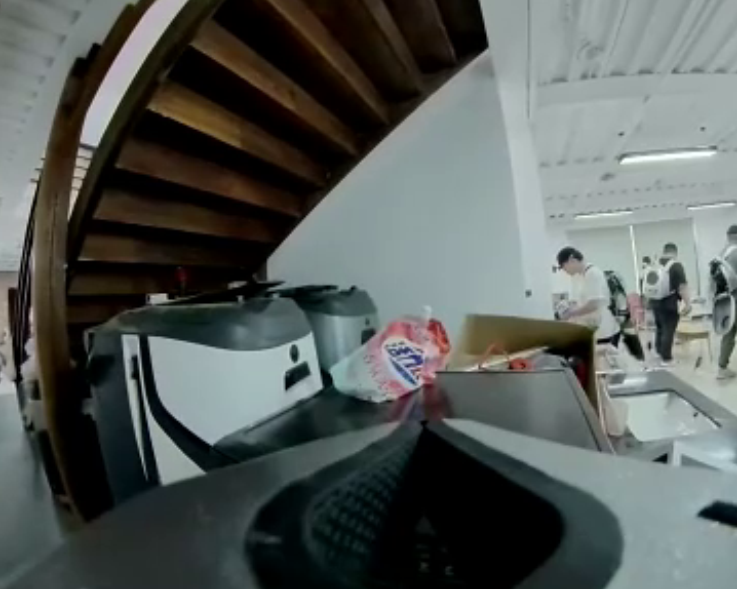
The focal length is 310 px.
### Can you tell if the surface at <563, 156> is closer to the camera than the surface at <218, 259>? Yes or no?
no

### Depth estimate for the surface at <249, 380>, please. Measure in feet.
It's 2.5 ft away.

### Quick one: the surface at <350, 185> or the surface at <165, 360>, which is farther out from the camera?
It would be the surface at <350, 185>.

### whether the surface at <442, 173> is farther from the viewer than the surface at <243, 54>
Yes or no?
yes

